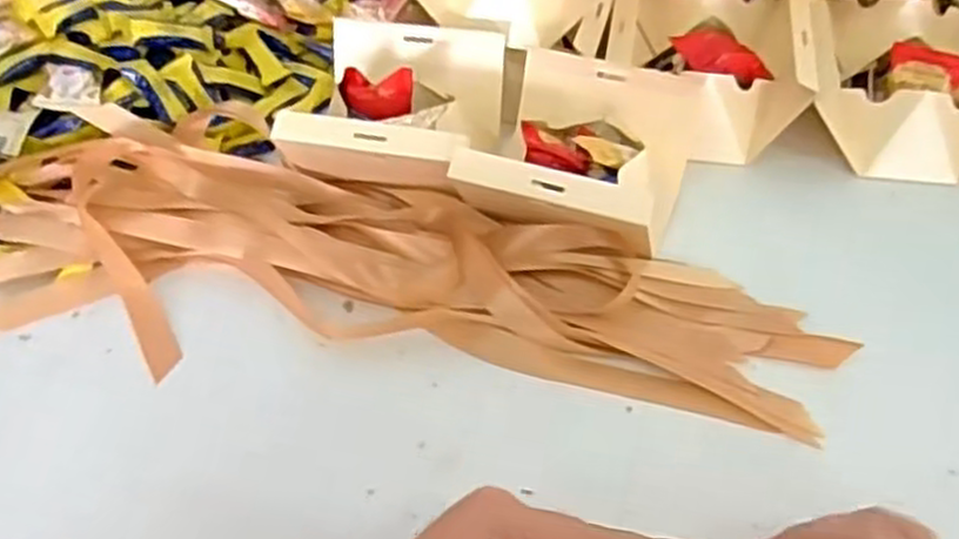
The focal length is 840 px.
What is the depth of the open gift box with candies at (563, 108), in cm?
56.6
